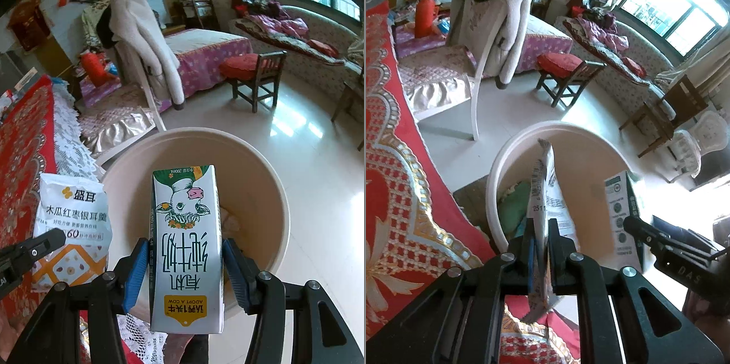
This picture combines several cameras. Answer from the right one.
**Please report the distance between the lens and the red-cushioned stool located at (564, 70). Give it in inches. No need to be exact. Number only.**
40

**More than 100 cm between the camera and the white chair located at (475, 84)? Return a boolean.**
false

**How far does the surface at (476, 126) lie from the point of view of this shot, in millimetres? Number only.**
866

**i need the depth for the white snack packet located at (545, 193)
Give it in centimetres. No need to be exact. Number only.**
12

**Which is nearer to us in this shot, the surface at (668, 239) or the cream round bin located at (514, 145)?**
surface at (668, 239)

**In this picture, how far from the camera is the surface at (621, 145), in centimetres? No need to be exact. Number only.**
153

